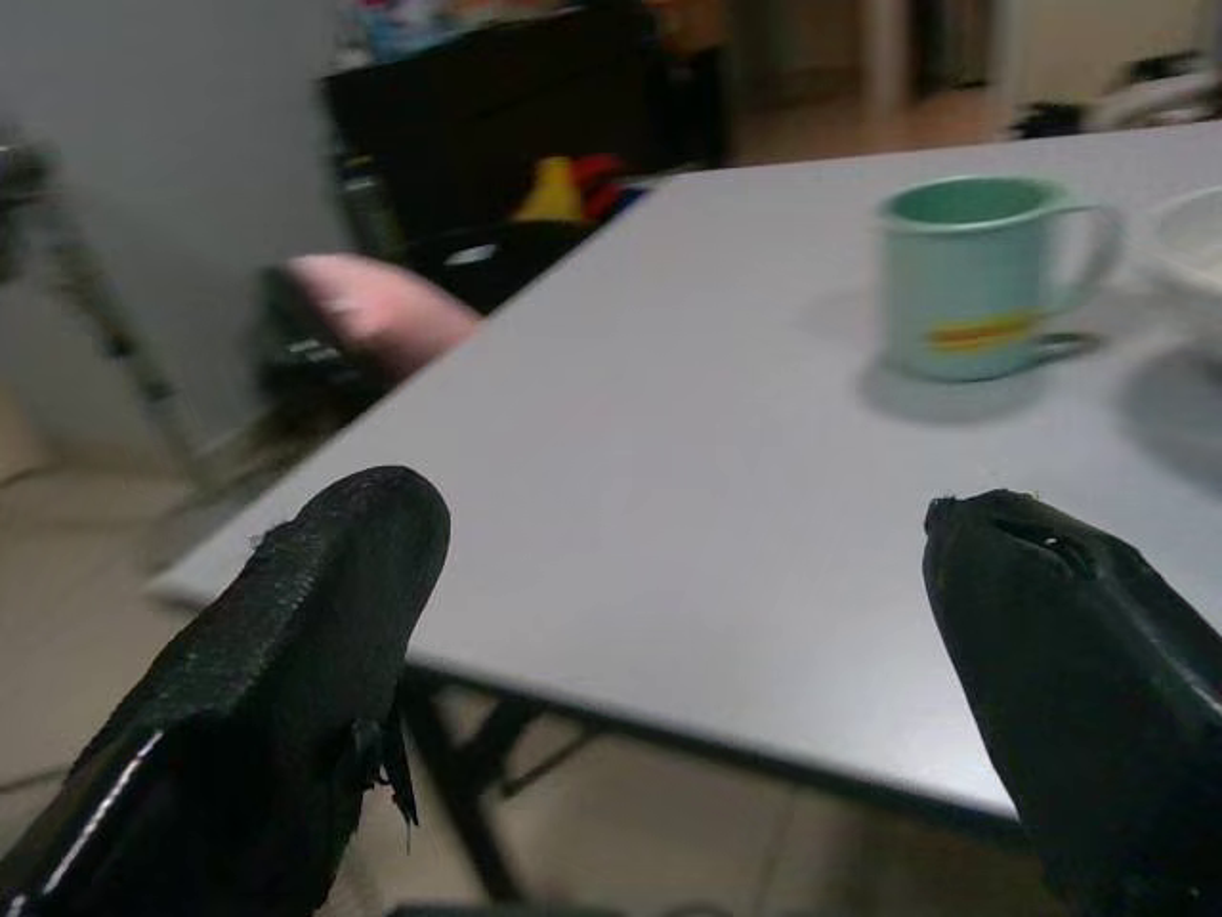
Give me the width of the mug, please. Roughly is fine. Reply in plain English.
Roughly 11 centimeters.

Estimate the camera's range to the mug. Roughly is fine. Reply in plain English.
Estimated at 35 centimeters.

